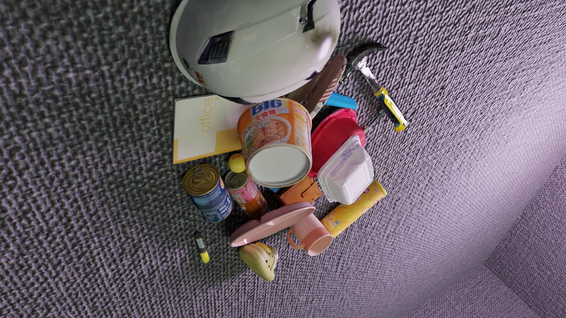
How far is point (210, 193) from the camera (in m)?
0.799
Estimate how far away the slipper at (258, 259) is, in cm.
113.5
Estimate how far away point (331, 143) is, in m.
0.936
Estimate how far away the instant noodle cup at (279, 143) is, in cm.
76.8
